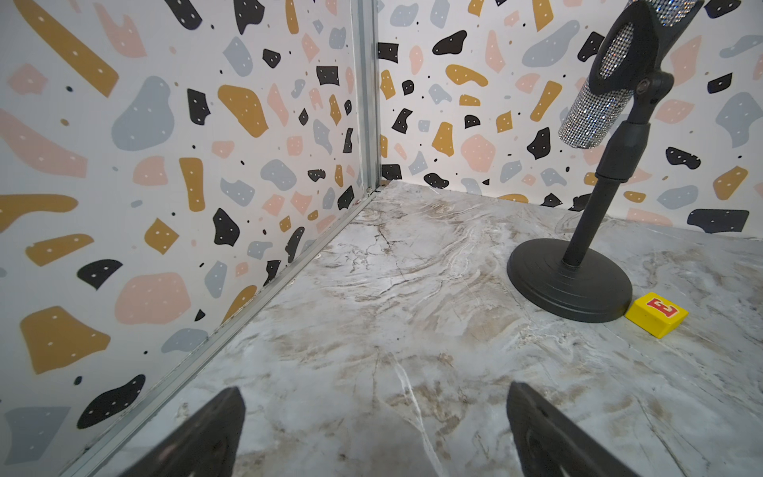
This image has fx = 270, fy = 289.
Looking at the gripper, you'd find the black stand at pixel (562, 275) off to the right in this shot.
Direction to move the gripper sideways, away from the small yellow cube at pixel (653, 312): left.
